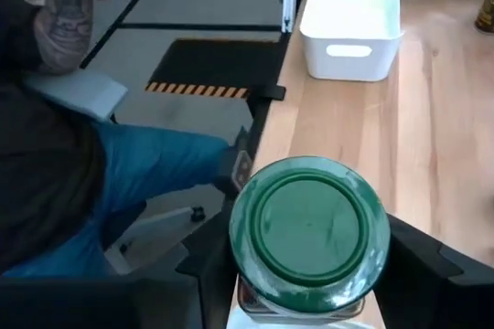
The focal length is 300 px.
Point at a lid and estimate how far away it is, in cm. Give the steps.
Position in the image: (309, 226)
Endpoints: (230, 237), (390, 237)
Apparent size = 390 - 230 = 160 px
True size ≈ 4.2 cm
Depth = focal length * true size / apparent size = 300 * 4.2 / 160 = 7.9 cm
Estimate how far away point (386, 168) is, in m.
0.371
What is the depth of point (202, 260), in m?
0.065
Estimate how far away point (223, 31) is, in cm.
188.6
